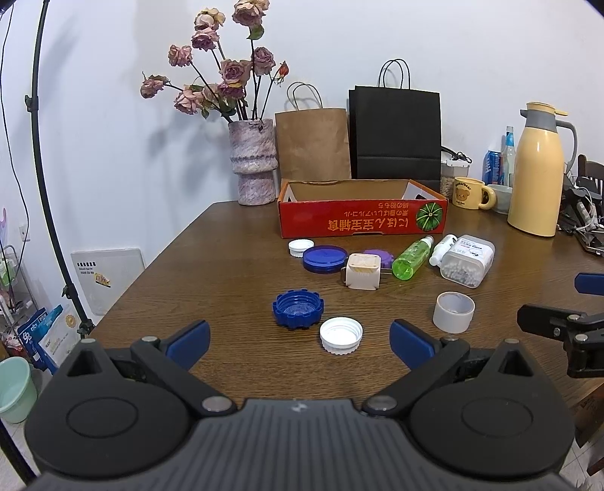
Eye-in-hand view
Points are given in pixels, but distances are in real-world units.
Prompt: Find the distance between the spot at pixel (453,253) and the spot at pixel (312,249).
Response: Roughly 211 millimeters.

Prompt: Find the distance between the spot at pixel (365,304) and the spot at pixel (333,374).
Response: Roughly 112 millimeters.

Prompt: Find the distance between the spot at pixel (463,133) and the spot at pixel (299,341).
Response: Roughly 900 millimeters.

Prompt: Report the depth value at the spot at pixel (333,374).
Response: Somewhere near 229 millimeters.

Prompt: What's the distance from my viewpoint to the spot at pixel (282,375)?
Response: 231 millimeters from the camera.

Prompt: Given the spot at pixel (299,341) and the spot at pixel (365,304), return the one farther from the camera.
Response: The spot at pixel (365,304) is the farther one.

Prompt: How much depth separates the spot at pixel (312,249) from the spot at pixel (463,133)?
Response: It's 344 millimeters farther away.

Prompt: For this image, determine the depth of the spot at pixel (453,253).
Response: Roughly 342 millimeters from the viewpoint.

